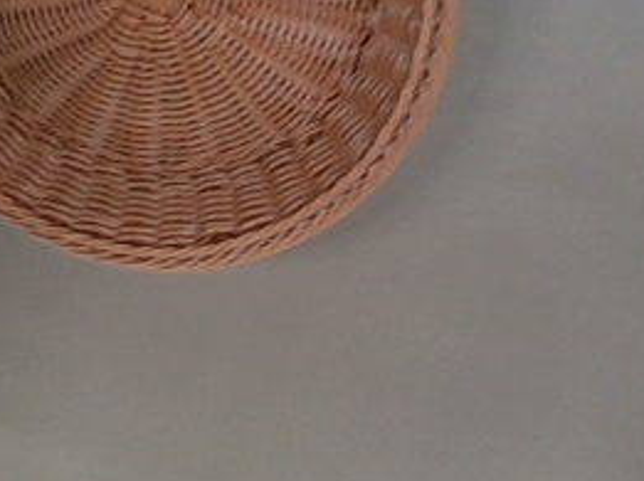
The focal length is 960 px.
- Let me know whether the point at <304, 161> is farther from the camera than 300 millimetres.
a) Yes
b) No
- a)
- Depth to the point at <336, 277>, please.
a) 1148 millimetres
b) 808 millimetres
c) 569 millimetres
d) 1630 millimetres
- c)
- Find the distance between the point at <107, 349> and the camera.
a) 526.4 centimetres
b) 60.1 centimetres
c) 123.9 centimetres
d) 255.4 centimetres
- b)
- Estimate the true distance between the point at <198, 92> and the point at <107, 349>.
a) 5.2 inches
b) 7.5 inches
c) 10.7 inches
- b)
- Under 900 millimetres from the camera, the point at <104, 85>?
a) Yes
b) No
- a)
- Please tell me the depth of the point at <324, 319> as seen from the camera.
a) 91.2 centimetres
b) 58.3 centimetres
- b)
